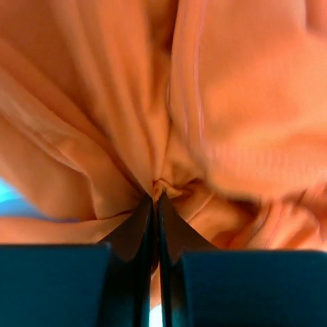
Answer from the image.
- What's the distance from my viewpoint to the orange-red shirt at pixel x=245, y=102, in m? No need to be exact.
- 0.12 meters.
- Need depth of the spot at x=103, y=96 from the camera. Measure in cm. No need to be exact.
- 12 centimeters.
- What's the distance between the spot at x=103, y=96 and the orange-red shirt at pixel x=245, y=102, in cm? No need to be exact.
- 6 centimeters.
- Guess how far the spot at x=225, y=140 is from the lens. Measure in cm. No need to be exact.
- 12 centimeters.
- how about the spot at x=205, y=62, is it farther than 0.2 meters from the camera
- No.
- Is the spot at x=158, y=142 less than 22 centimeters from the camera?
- Yes.
